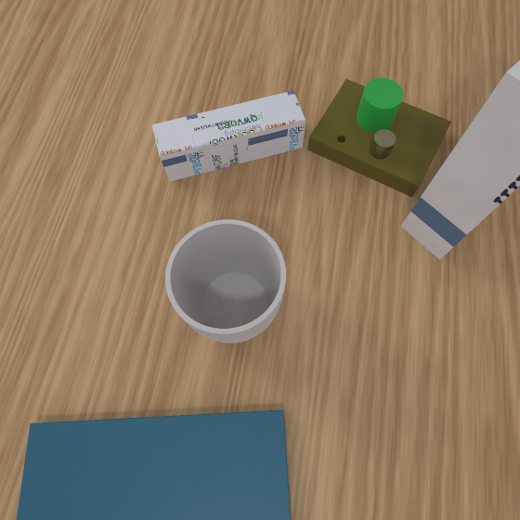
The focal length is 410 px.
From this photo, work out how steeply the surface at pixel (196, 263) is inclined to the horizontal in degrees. approximately 84 deg
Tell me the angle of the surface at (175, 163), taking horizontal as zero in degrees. approximately 90 deg
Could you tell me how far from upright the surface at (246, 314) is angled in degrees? approximately 90 deg
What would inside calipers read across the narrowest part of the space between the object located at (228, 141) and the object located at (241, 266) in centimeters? approximately 8 centimeters
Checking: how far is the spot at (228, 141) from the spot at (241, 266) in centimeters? approximately 9 centimeters
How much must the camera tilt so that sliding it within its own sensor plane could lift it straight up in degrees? approximately 69 deg
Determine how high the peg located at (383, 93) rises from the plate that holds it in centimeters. approximately 3 centimeters
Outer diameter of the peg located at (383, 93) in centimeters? approximately 3 centimeters
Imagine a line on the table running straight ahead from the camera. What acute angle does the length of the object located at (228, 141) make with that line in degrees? approximately 77 deg
